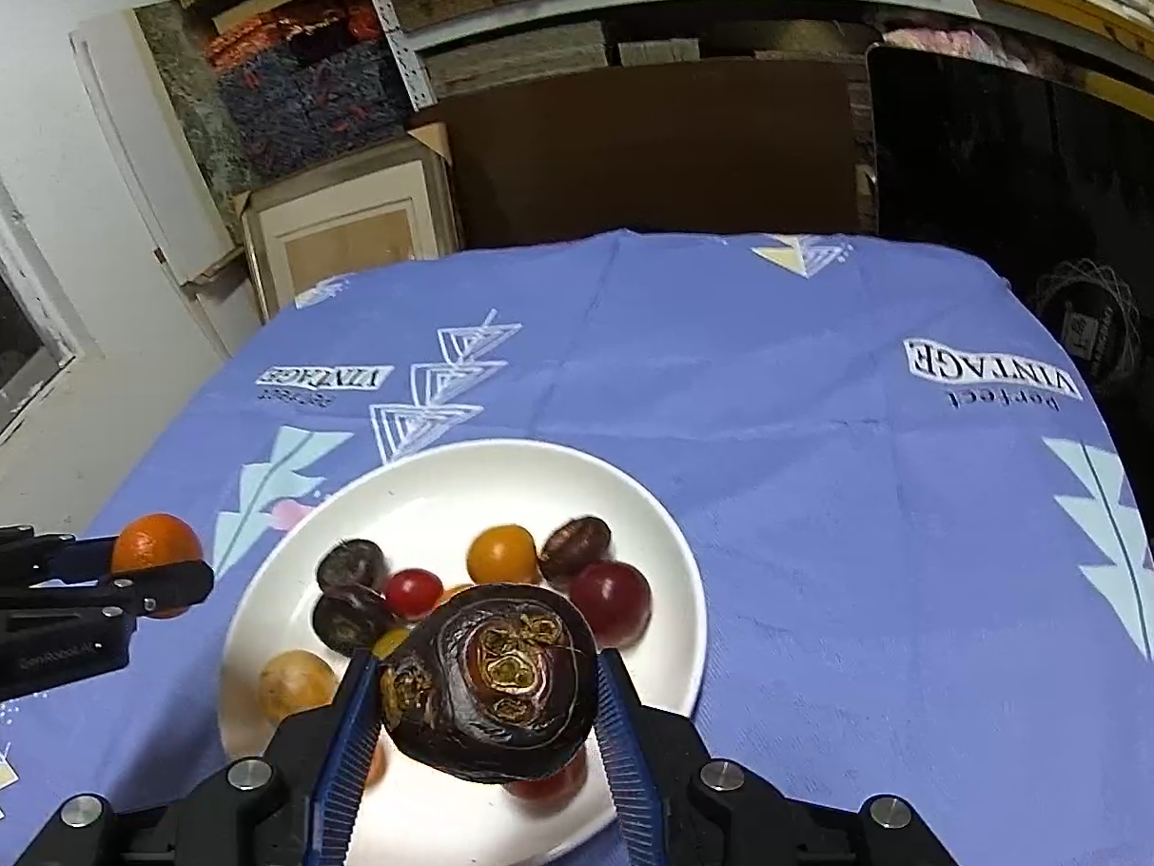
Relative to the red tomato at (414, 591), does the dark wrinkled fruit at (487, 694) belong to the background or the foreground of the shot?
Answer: The foreground.
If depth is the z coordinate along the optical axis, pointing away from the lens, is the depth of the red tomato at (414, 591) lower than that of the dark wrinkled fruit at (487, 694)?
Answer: No.
